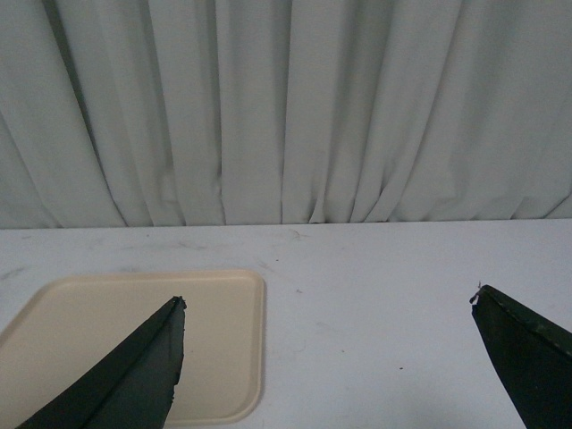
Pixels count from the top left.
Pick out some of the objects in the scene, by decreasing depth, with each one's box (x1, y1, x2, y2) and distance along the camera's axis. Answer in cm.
1. gray curtain: [0, 0, 572, 228], 50.8 cm
2. beige plastic tray: [0, 270, 265, 429], 44.0 cm

